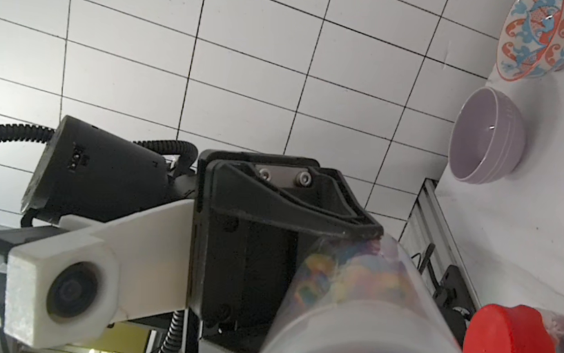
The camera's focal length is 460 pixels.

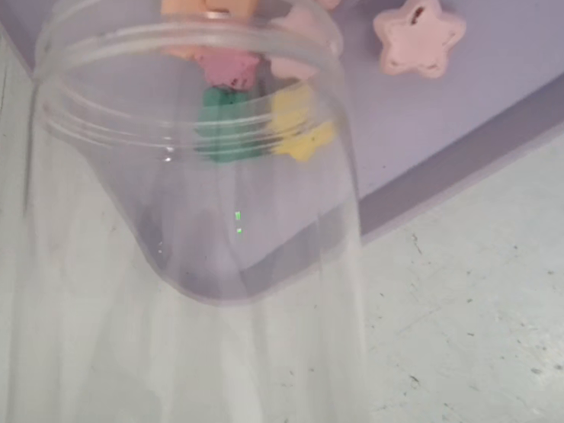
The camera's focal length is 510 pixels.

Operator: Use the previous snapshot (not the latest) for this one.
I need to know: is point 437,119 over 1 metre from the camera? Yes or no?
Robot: No.
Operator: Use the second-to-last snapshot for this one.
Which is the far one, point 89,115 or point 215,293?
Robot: Point 89,115 is farther.
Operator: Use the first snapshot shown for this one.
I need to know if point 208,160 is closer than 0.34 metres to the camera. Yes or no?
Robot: Yes.
